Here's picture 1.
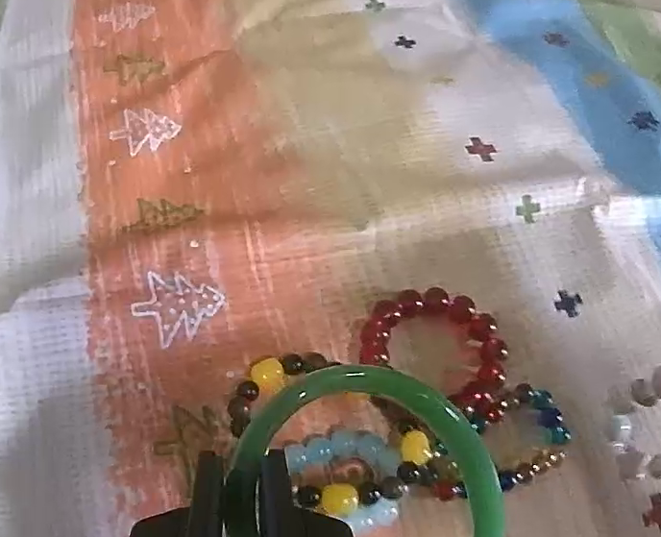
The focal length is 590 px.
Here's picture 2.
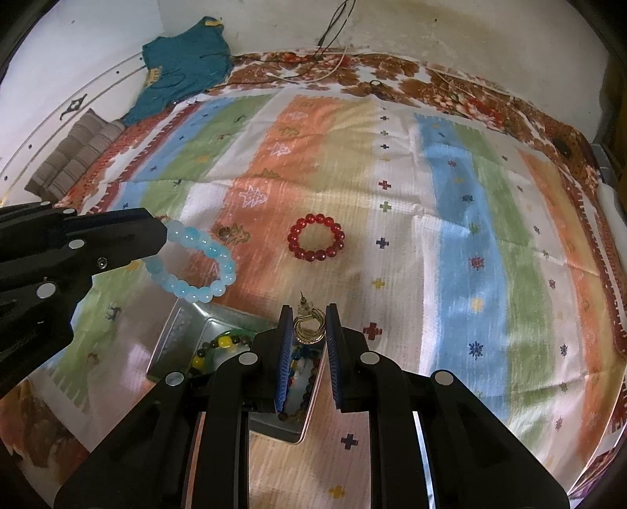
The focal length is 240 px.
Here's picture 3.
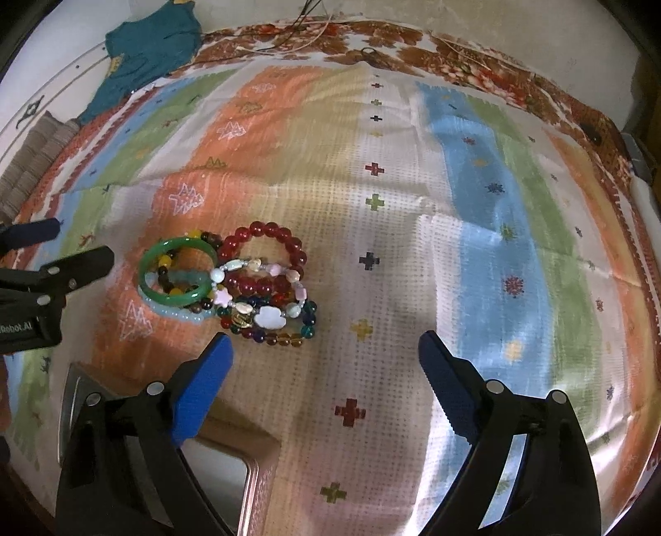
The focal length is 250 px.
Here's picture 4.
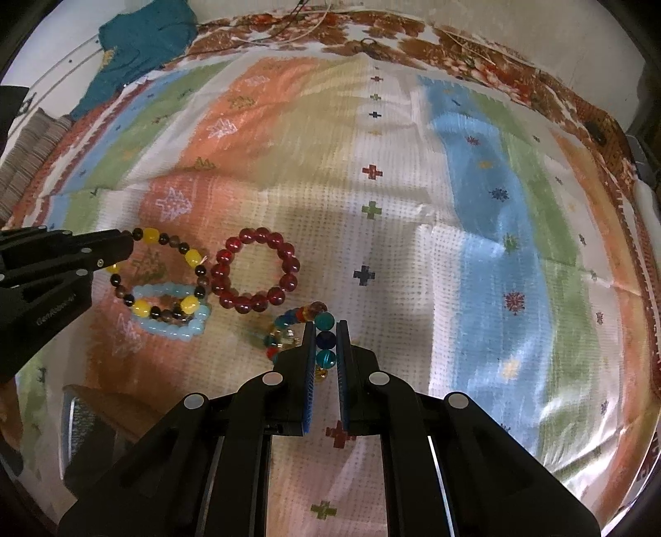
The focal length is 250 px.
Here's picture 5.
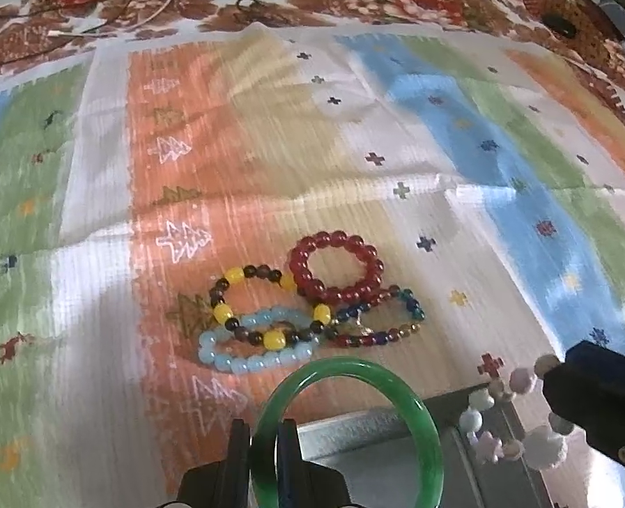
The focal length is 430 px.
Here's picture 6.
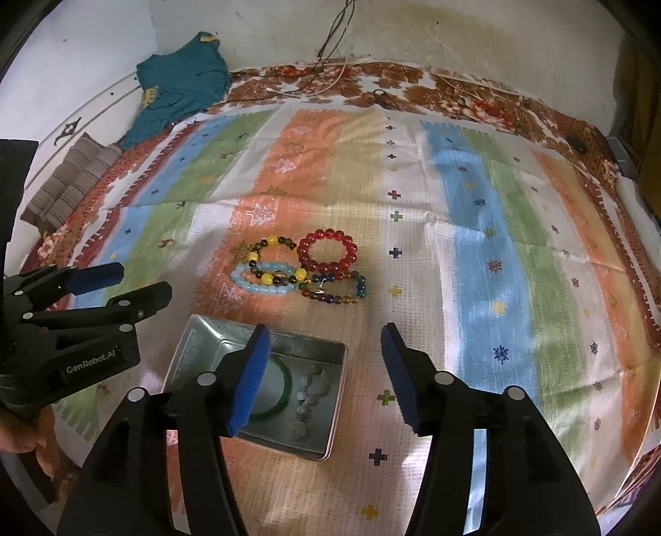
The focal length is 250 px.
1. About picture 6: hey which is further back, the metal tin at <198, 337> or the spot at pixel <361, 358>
the spot at pixel <361, 358>
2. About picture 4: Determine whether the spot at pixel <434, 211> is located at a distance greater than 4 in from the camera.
Yes
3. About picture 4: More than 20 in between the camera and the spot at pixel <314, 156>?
No
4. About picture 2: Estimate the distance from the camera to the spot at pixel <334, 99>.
Maybe 20.7 in.
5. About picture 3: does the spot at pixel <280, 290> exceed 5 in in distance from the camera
Yes
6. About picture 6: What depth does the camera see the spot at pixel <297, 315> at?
Roughly 10.7 in from the viewpoint.
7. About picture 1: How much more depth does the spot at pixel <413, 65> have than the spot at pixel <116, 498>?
About 7.0 in.
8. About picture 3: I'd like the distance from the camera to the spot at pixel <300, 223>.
Maybe 8.6 in.
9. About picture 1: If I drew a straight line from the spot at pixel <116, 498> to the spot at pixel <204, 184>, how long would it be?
Roughly 6.9 in.
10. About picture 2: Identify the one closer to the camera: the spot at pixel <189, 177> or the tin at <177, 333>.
That would be the tin at <177, 333>.
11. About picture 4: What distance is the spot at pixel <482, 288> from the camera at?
7.3 in from the camera.
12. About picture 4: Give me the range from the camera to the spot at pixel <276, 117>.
Estimated at 10.7 in.
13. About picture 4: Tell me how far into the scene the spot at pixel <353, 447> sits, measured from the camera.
Maybe 5.3 in.
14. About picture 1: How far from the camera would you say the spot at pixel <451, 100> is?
14.5 in.
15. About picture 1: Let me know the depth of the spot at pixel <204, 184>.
It's 12.5 in away.
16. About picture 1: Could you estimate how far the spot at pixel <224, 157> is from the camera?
Looks like 13.0 in.
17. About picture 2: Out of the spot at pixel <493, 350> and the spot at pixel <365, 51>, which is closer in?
The spot at pixel <493, 350>, by the look of it.
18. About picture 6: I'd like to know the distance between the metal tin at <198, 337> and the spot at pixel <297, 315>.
They're about 4.3 in apart.
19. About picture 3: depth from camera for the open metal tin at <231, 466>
I'd estimate 3.1 in.
